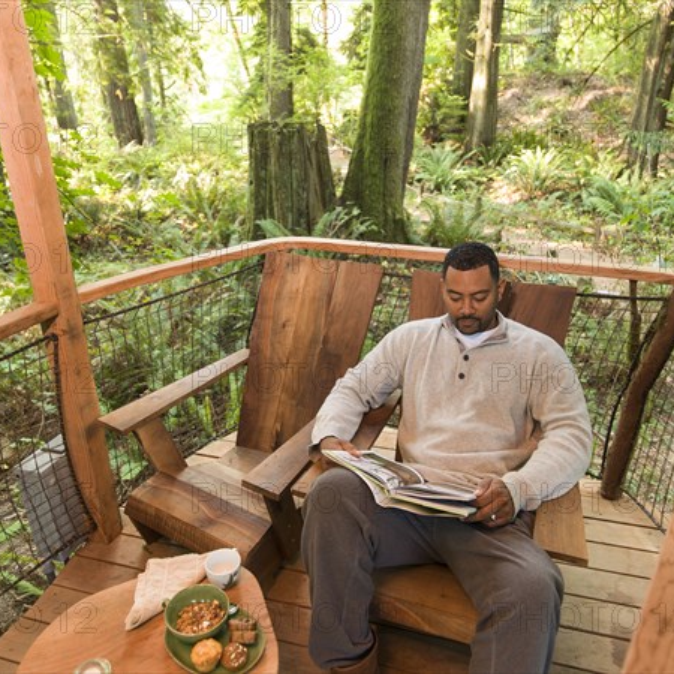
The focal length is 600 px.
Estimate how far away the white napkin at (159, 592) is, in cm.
173.1
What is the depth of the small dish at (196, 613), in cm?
158.2
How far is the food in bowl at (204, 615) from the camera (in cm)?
153.8
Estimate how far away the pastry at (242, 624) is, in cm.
154.3
